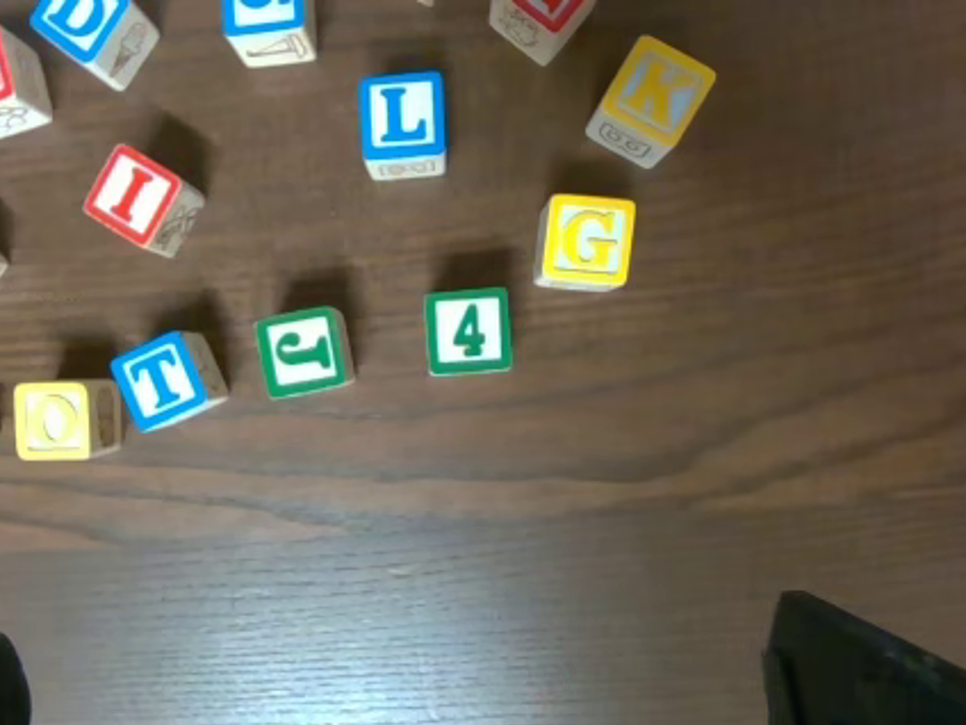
Working up from the photo's lower edge, would the wooden block near [144, 204] be met later than the cube near [169, 379]?
[A] yes
[B] no
Answer: [A]
Which way should I slide the crop box to centre the wooden block near [144, 204], right or left?
[A] right
[B] left
Answer: [B]
